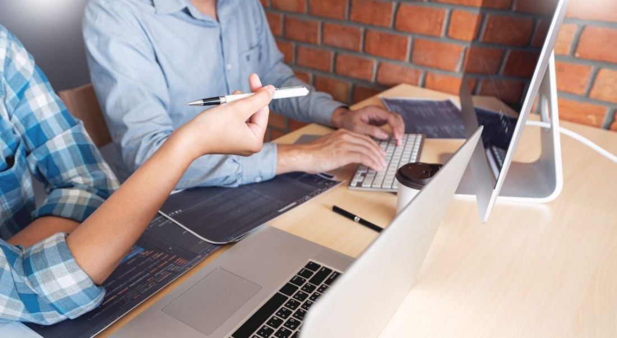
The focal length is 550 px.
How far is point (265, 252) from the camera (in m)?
0.74
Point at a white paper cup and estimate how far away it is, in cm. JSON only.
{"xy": [413, 182], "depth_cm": 76.4}
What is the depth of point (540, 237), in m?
0.81
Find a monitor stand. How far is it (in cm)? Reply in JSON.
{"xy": [538, 170], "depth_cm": 95.7}
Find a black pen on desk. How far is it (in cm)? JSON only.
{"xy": [356, 219], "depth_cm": 81.8}
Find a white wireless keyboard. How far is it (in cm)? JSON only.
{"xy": [393, 165], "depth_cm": 94.6}
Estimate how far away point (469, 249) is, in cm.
77.4
